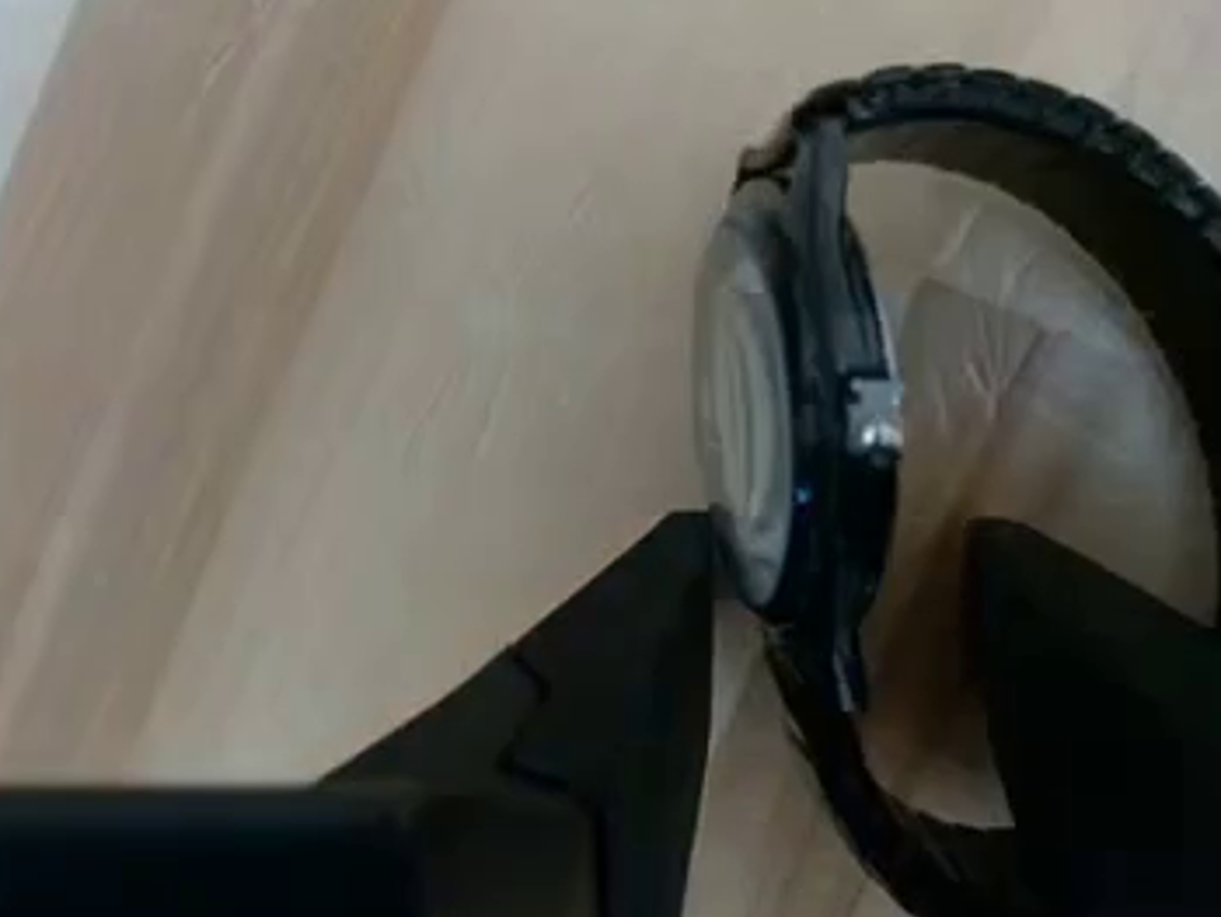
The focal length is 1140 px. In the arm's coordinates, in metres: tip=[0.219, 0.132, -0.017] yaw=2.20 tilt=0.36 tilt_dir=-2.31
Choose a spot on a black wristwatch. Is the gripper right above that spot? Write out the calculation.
Black wristwatch: pixel (1020, 489)
Going straight down, the gripper lands at: (849, 562)
Error right in the picture: about 0.016 m
Error up in the picture: about 0.008 m
Picture right, in the arm's axes = (cos(yaw), sin(yaw)) = (cos(2.20), sin(2.20)) = (-0.589, 0.808)
Picture up, in the arm's axes = (-sin(yaw), cos(yaw)) = (-0.808, -0.589)
Move = error right * picture right + error up * picture up = 0.016 * (-0.589, 0.808) + 0.008 * (-0.808, -0.589) = (-0.016, 0.008) m
Goal = tip + move = (0.219, 0.132) + (-0.016, 0.008) = (0.203, 0.140) m
Distance to move = sqrt((-0.016)^2 + 0.008^2) = 0.018 m
Lined up (within 0.02 m)? 0.018 < 0.02, so yes
